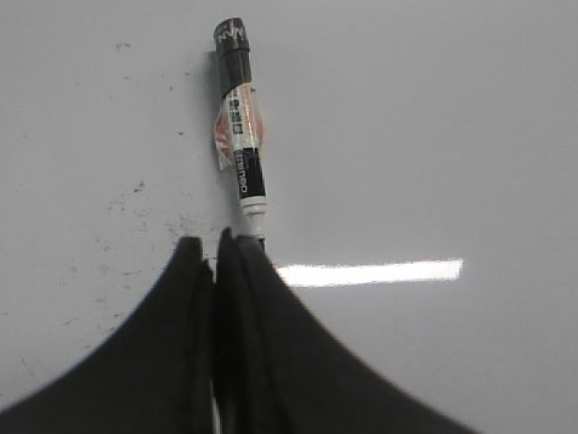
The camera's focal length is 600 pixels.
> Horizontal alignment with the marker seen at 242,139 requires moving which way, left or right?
From what I can see, right.
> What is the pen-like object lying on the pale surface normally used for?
It is normally used for writing or drawing.
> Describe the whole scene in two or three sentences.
A dark gripper reaches in from the bottom of the view over a pale, glossy surface. Just beyond its tips lies a black and white marker with some reddish and clear material showing beside its middle. Dark smudges mark the left side of the surface, and a bright strip of reflected light shows to the right of the gripper.
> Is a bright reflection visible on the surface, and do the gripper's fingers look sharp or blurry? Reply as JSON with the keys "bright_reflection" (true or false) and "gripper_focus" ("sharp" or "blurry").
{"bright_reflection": true, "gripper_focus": "blurry"}
